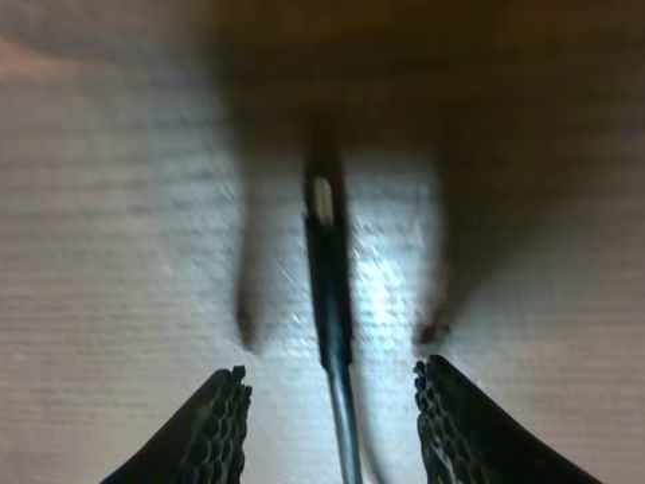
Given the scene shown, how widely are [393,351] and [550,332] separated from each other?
34mm

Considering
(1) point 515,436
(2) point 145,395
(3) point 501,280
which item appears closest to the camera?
(1) point 515,436

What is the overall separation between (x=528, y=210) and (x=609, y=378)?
2.04 inches

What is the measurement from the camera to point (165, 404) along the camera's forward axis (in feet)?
0.387

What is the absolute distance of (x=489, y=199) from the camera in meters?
0.077

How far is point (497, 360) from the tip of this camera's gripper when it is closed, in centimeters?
4.2

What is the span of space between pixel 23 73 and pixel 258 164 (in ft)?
0.135

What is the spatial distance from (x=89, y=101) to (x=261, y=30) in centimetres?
3.2

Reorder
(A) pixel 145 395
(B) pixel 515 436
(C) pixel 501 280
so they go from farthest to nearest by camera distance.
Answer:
(A) pixel 145 395, (C) pixel 501 280, (B) pixel 515 436

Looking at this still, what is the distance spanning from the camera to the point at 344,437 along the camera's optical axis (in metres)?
0.118

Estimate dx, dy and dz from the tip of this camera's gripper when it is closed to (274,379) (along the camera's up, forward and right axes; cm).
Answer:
(0.0, 1.4, -1.0)

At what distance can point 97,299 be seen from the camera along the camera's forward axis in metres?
0.098

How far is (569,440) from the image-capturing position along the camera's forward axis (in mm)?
114

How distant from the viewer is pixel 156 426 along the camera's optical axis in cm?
12.5

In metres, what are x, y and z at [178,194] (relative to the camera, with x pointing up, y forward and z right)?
(0.009, 0.081, -0.027)

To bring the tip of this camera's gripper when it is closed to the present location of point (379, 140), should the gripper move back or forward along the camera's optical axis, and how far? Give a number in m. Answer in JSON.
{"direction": "back", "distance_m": 0.022}

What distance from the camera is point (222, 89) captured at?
0.070 metres

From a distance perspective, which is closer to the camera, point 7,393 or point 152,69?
point 152,69

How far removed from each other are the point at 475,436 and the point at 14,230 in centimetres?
9.5

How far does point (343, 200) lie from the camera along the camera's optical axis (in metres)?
0.079

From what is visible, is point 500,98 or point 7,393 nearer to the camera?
point 500,98

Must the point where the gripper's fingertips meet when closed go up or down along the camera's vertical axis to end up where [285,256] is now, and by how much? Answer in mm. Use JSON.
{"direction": "up", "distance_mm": 32}

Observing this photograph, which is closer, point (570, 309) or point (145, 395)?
point (570, 309)

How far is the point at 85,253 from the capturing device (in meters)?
0.091

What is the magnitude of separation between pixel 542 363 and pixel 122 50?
10.4cm

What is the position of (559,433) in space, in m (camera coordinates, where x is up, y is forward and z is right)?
(-0.049, 0.112, 0.061)

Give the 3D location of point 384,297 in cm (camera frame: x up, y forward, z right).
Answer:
(-1.2, 9.1, 1.3)
